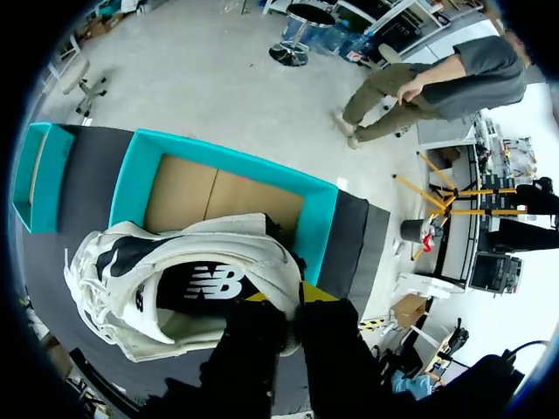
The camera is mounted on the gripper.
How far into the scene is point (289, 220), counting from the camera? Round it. About 43 centimeters.
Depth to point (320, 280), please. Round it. About 46 centimeters.
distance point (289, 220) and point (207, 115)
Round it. About 111 centimeters.
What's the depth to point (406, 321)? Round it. About 144 centimeters.
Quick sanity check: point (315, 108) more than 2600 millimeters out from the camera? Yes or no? No.
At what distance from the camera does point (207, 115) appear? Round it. About 104 centimeters.
